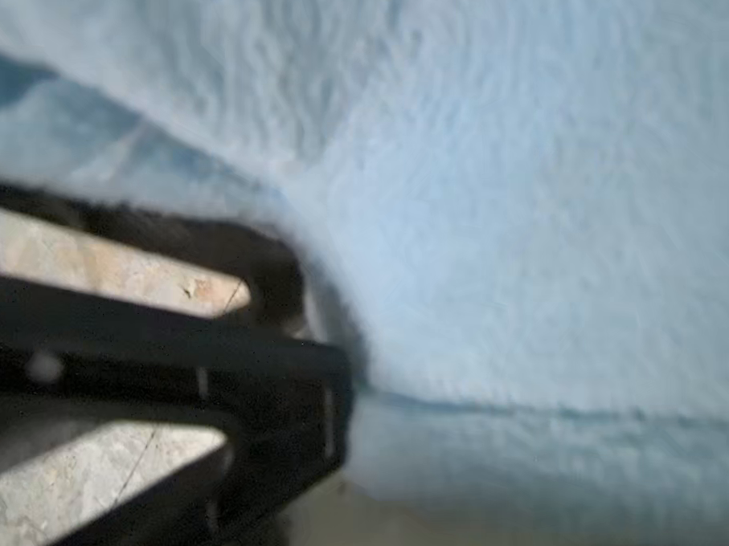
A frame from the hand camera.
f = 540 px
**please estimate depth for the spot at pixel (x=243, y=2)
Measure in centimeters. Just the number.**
5.6

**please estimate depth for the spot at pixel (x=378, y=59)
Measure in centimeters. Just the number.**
5.9

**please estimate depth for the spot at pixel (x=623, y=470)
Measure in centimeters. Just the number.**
6.9

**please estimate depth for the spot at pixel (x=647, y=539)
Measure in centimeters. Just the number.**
7.1

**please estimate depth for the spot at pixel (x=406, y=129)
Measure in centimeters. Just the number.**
6.1

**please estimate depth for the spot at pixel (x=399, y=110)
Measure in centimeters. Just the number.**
6.0

